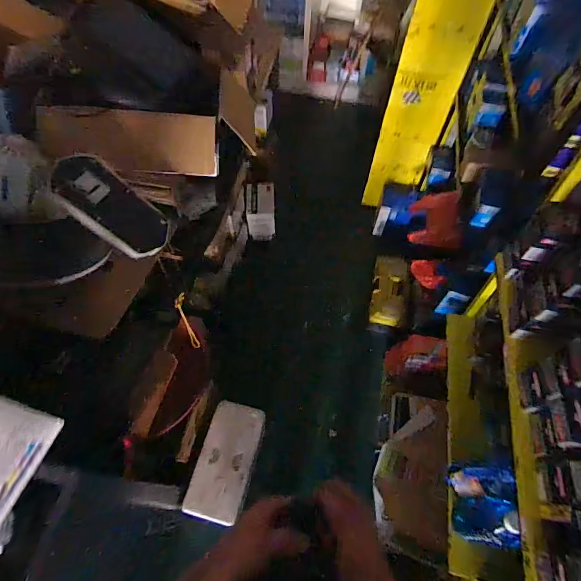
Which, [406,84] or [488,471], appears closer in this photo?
[488,471]

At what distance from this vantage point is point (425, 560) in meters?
1.275

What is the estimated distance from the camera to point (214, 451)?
1.456 m

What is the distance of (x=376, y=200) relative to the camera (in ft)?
7.454

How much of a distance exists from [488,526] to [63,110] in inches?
53.96

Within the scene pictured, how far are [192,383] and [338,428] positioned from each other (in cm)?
100.5

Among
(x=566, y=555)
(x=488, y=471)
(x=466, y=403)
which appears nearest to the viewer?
(x=566, y=555)

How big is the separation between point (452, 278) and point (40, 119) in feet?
4.666

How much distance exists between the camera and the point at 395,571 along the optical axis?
4.197 feet

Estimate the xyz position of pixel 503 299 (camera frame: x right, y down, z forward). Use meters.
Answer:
(0.549, 0.023, 1.003)

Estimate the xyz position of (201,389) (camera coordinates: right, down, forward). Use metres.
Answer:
(-0.328, 0.366, 1.442)

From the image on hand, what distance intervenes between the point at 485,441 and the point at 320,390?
113.5 centimetres

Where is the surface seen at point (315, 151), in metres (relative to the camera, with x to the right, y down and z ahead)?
(0.161, -0.895, 2.503)

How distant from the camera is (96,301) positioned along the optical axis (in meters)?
0.877

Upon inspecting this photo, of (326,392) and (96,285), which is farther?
(326,392)

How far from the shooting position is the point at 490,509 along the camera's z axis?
0.956m

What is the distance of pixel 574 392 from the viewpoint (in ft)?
2.307

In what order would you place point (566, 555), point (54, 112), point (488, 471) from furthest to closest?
point (488, 471) > point (54, 112) > point (566, 555)

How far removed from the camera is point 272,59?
1.931m

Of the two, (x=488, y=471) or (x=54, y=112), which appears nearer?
(x=54, y=112)

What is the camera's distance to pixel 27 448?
58.4 centimetres

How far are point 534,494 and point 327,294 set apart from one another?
1721 mm

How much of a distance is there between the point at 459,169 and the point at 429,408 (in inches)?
36.78
